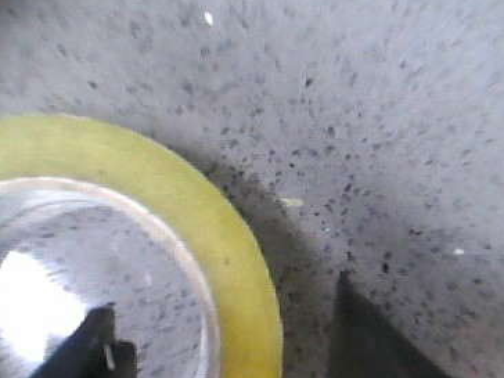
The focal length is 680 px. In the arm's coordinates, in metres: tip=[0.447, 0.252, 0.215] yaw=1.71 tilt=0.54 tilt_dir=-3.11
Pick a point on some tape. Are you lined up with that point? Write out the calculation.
Tape: at (46, 151)
Where the gripper would land: (220, 338)
Gap right in the picture ≈ -0.040 m
Gap up in the picture ≈ 0.042 m
Picture right, in the arm's axes = (cos(yaw), sin(yaw)) = (cos(1.71), sin(1.71)) = (-0.139, 0.990)
Picture up, in the arm's axes = (-sin(yaw), cos(yaw)) = (-0.990, -0.139)
Move = gap right × picture right + gap up × picture up = -0.040 × (-0.139, 0.990) + 0.042 × (-0.990, -0.139) = (-0.036, -0.045) m
Target = tip + move = (0.447, 0.252) + (-0.036, -0.045) = (0.411, 0.207) m
Length of the move = √((-0.036)² + (-0.045)²) = 0.058 m
Lined up (within 0.02 m)? 0.058 ≥ 0.02, so no
